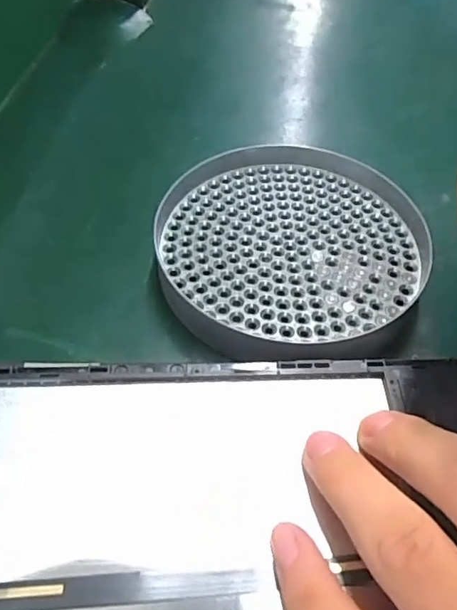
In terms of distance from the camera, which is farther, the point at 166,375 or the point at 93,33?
the point at 93,33

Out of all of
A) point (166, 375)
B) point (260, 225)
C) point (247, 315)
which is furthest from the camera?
point (260, 225)

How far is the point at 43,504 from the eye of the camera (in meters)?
0.149

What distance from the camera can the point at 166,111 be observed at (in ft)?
1.012

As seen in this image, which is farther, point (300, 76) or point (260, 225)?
point (300, 76)

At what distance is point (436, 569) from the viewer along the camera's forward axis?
11.0 centimetres

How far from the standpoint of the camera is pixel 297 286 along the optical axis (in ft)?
0.703

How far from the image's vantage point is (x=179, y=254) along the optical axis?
22.3 centimetres

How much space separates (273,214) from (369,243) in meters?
0.045

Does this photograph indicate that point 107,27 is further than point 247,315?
Yes

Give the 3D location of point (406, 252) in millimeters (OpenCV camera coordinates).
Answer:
(77, -23, 227)

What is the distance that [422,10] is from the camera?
52.9 cm

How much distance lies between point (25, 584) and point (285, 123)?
25.8cm

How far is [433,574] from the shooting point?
0.359 feet

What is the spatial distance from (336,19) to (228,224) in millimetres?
245

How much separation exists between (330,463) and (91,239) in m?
0.156

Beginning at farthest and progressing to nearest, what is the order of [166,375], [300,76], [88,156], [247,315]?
[300,76]
[88,156]
[247,315]
[166,375]

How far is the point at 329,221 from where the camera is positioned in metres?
0.238

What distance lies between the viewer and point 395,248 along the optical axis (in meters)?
0.229

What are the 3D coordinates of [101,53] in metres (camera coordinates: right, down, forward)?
(-0.081, -0.160, 0.333)

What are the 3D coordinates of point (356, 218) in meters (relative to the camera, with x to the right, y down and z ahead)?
(0.059, -0.039, 0.239)

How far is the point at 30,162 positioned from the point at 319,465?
209 millimetres
